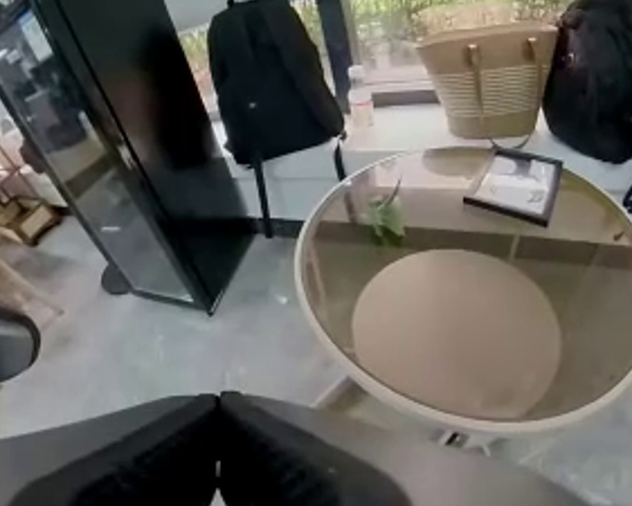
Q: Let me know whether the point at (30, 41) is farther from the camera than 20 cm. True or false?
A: True
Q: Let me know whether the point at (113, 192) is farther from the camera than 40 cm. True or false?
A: True
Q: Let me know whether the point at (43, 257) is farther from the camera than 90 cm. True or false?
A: True
